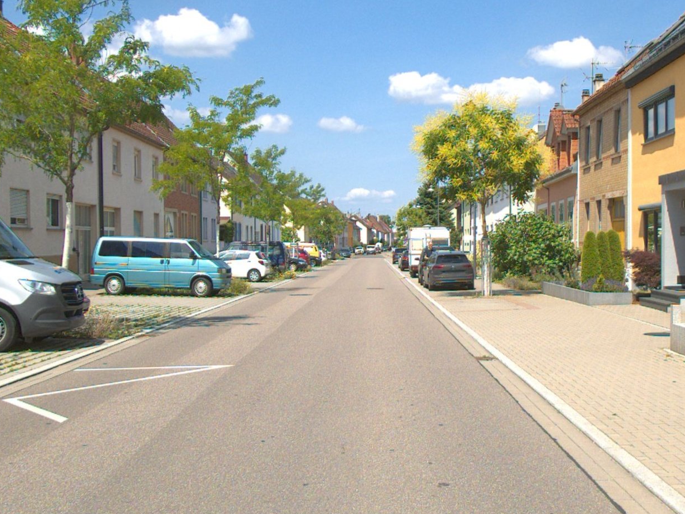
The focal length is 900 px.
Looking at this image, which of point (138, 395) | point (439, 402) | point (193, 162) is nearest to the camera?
point (439, 402)

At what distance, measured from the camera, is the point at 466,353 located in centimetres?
1359

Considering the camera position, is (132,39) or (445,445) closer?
(445,445)

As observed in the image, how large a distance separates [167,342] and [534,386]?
26.3 ft

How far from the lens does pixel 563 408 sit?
879 centimetres

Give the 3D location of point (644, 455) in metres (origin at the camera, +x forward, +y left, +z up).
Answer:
(6.75, -2.29, -1.44)

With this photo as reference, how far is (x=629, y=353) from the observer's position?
41.9 feet

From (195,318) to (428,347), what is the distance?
886 centimetres

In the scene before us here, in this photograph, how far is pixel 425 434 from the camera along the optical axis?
7.70 metres

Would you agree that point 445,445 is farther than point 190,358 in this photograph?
No

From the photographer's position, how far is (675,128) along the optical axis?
2441 cm

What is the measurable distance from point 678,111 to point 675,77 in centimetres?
99

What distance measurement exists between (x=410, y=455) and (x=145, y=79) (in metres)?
13.0

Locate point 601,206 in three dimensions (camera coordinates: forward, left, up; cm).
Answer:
(3335, -975, 179)

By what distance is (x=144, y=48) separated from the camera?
17.3m

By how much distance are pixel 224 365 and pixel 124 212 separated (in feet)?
110

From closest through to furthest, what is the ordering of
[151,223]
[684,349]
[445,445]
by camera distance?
[445,445] < [684,349] < [151,223]

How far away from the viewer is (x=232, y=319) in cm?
2101

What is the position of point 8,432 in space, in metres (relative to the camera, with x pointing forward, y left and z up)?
(8.31, 3.02, -1.52)

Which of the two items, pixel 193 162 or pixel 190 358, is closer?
pixel 190 358

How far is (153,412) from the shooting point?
901cm

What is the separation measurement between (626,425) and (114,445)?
14.3 feet

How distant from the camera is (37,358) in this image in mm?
13971
